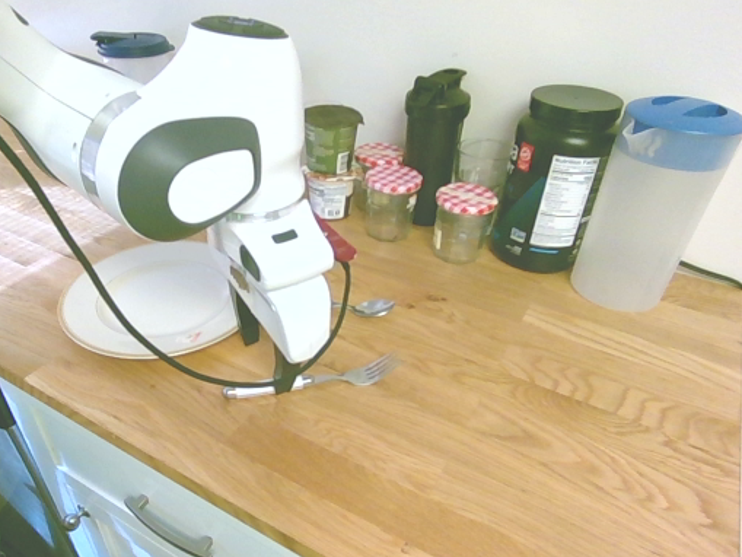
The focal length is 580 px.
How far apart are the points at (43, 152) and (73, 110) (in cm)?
4.5
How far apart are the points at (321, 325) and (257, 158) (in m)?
0.151
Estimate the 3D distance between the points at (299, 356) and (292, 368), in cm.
7.7
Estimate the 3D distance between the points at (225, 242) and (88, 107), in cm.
14.6
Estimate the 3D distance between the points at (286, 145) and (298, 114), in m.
0.024
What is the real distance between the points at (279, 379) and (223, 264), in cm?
13.3
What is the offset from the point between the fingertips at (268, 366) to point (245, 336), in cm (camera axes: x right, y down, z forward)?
-2.7, -3.3, 1.3
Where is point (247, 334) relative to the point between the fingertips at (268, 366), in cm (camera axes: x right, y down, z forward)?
-2.5, -3.5, 1.3
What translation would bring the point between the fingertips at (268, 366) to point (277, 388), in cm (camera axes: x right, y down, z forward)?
1.2, 1.9, -4.6
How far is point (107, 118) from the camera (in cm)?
37.1
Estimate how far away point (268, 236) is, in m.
0.461
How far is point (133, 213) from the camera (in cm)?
37.1
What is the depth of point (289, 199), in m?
0.462
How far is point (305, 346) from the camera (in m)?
0.487
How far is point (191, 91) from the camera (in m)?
0.370
